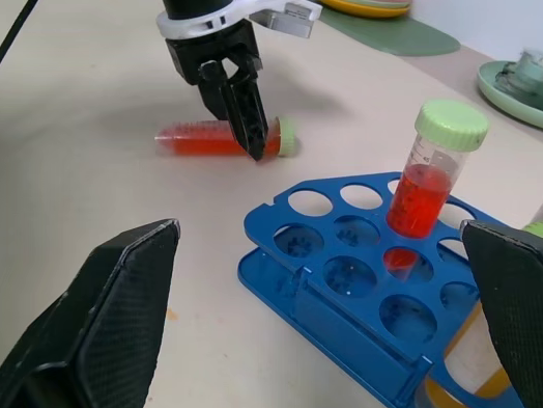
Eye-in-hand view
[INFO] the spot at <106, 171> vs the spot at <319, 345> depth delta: 99 mm
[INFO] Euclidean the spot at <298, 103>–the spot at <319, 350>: 288 mm
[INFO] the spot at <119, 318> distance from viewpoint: 67 mm
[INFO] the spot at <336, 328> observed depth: 205 mm
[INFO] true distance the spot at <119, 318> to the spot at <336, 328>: 156 mm
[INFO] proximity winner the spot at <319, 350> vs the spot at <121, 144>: the spot at <319, 350>
